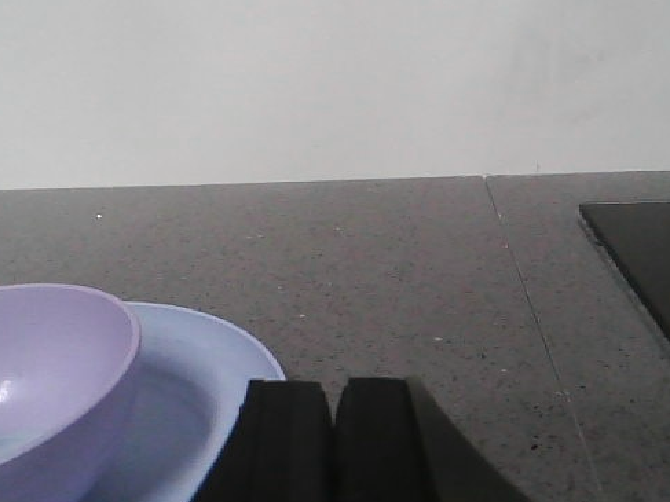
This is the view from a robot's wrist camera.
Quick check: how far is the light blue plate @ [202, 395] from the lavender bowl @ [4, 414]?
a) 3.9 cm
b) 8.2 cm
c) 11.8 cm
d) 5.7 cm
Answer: b
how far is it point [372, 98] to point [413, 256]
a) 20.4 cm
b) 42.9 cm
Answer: a
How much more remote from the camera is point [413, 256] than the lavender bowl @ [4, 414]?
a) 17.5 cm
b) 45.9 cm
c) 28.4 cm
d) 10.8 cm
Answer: a
